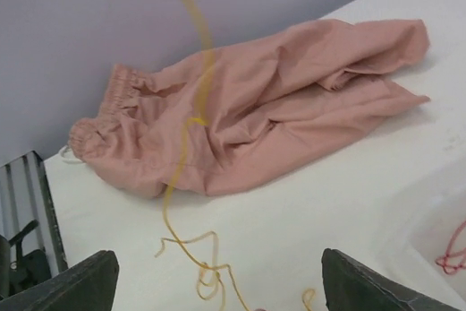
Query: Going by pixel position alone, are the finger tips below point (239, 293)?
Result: No.
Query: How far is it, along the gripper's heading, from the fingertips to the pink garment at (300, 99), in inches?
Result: Approximately 14.2 in.
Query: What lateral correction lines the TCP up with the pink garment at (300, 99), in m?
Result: Estimate: 0.107 m right.
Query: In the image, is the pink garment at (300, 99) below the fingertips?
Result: No.
